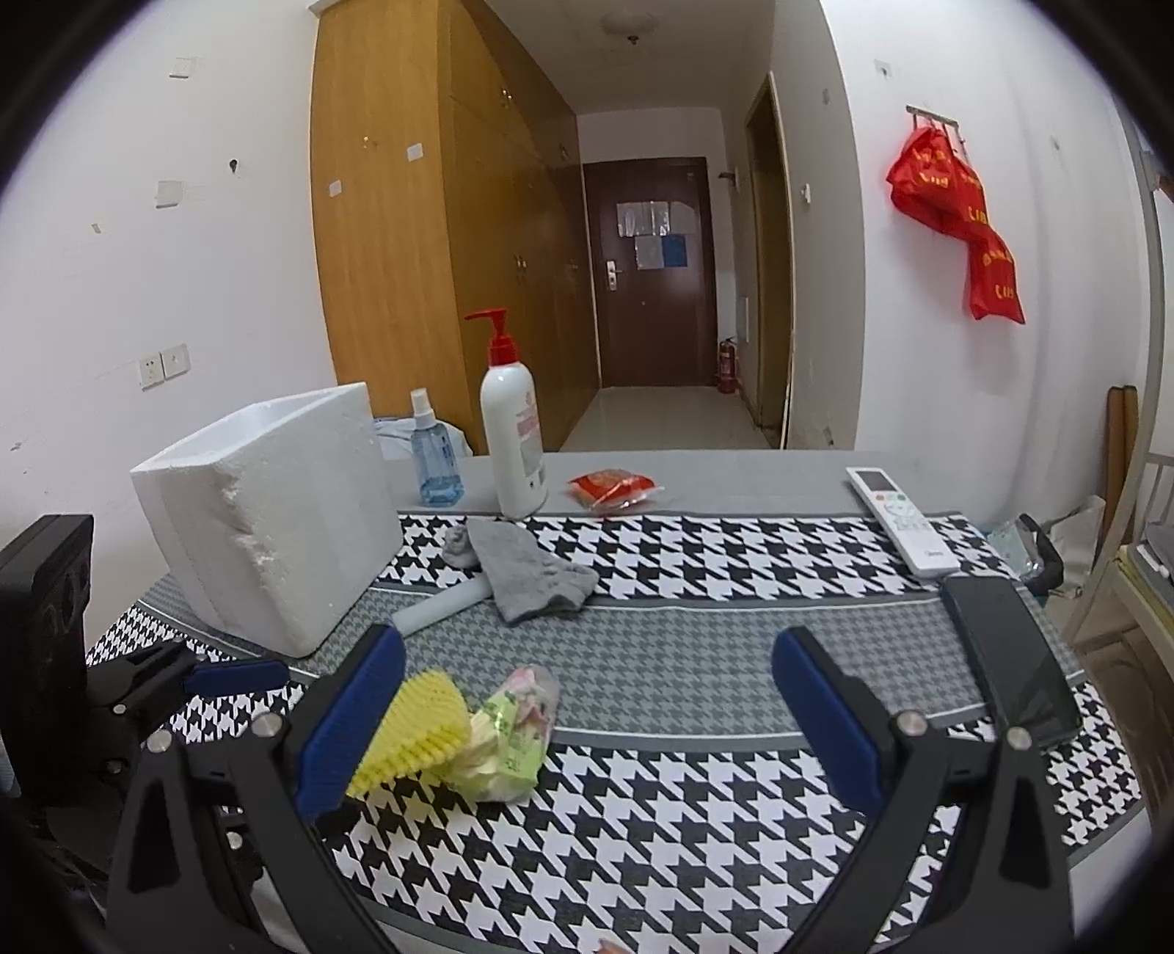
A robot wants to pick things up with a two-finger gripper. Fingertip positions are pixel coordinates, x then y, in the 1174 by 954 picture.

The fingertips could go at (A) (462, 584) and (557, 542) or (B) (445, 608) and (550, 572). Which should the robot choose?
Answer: A

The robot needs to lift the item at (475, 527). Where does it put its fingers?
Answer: [[478, 593], [544, 545]]

